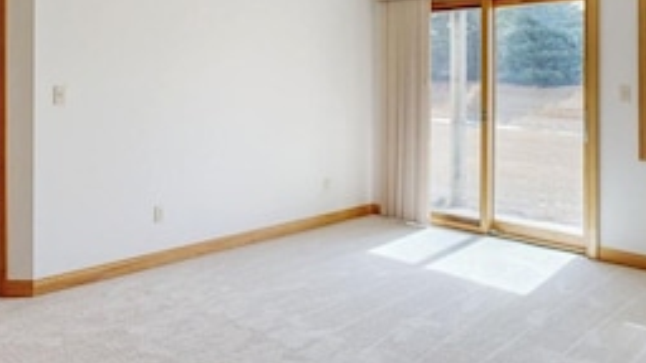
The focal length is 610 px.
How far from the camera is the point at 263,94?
490cm

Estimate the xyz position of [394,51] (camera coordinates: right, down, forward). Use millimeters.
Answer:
(654, -1194, 5357)

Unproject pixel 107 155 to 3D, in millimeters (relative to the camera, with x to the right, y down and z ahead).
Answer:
(-1384, -206, 4036)

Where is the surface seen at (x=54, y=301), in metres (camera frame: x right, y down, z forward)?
(-1.52, 0.64, 3.73)

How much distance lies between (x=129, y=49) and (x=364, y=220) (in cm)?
259

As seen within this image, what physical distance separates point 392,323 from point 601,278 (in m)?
1.53

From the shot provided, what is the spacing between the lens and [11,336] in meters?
3.26

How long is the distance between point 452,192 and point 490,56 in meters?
1.22

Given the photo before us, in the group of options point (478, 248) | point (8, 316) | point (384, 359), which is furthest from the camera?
point (478, 248)

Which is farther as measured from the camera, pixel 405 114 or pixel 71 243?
pixel 405 114

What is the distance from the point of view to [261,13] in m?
4.76

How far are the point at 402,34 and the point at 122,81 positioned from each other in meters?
2.47

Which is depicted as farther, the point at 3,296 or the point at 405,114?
the point at 405,114

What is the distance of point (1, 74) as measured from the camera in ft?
12.0

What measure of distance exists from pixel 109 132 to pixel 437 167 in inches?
109

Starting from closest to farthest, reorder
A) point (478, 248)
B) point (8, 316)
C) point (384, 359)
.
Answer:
point (384, 359) < point (8, 316) < point (478, 248)

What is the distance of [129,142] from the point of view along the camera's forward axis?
163 inches

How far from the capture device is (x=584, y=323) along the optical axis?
10.8 feet

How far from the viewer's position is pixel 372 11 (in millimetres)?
5546

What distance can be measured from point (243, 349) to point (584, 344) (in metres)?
1.62

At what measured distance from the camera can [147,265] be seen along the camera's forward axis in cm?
431

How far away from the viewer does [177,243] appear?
4.49 m
